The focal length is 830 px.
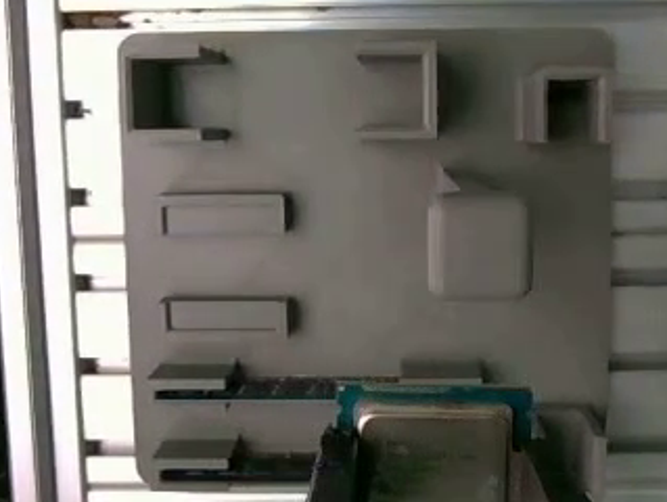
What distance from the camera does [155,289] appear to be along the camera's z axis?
0.38 metres

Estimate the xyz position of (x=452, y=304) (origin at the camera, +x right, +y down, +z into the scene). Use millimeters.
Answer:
(54, 24, 372)

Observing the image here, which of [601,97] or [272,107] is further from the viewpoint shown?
[272,107]

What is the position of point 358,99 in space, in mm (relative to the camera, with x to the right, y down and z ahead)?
(11, -67, 361)

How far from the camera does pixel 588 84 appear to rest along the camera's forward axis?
326mm

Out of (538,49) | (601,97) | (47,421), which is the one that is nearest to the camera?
(601,97)

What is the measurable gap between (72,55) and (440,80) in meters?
0.17

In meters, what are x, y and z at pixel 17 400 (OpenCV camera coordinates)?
(-0.148, 0.070, 0.407)

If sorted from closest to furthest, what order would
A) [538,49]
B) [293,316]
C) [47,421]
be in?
[538,49]
[293,316]
[47,421]

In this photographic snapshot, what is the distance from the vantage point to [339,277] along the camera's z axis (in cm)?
37.5

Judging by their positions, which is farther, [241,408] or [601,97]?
[241,408]

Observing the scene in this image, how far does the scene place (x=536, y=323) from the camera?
0.37m

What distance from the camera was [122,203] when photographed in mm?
381

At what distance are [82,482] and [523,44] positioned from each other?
29.1 cm

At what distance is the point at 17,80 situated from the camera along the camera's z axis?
38.6cm

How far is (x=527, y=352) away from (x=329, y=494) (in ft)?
0.85

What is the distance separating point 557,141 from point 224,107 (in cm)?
14.6

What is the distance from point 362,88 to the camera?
36.0 centimetres

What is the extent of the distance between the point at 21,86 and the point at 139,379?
0.14m

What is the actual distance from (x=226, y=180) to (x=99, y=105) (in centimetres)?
6.9

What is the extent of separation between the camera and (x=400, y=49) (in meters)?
0.32

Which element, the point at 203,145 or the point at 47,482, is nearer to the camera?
the point at 203,145

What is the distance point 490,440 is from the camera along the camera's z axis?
15.7cm
